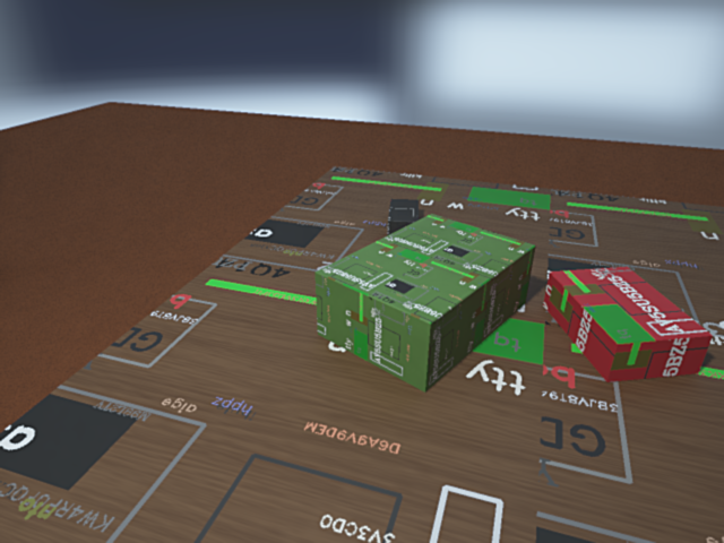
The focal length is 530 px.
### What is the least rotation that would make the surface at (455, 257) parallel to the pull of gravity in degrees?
90 degrees.

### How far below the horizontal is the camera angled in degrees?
28 degrees.

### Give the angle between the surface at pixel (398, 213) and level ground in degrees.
0 degrees.

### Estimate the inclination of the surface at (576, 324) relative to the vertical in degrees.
0 degrees.

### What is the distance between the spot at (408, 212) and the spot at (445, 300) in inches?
11.0 inches.

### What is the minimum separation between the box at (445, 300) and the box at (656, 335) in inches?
0.6 inches.

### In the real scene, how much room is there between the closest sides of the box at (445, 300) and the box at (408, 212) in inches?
2.9 inches.

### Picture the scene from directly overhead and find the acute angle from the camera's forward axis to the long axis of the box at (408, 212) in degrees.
5 degrees.

